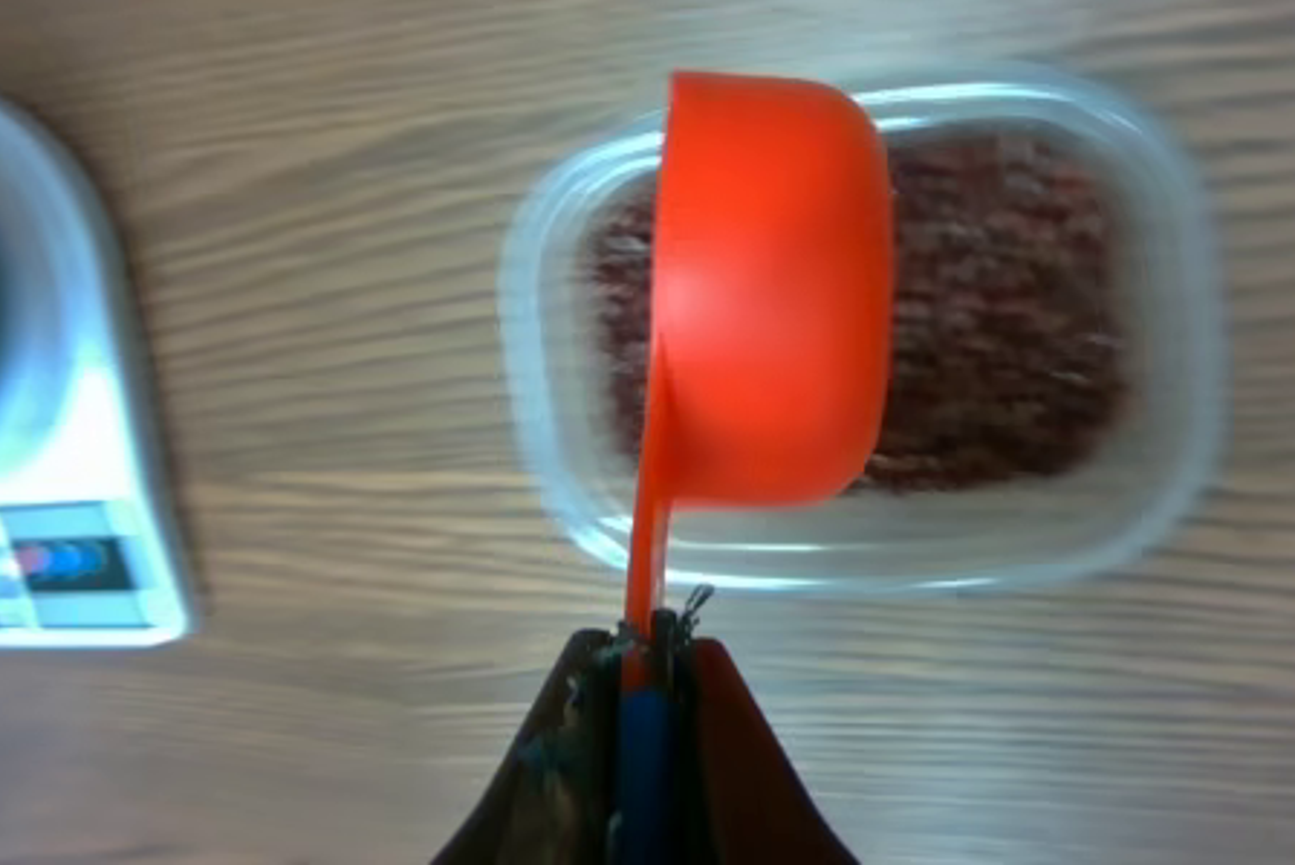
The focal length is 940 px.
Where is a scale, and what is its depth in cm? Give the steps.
Location: (21, 551)
Edge pixels: (10, 108), (10, 646)
Size in pixels = 646 - 108 = 538 px
Physical size: about 21.5 cm
Distance = focal length * physical size / size in pixels = 940 * 21.5 / 538 = 37.6 cm
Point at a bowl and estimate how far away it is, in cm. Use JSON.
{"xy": [1036, 530], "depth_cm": 22.1}
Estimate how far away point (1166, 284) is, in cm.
20.9
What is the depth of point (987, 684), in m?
0.293
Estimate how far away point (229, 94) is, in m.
0.327
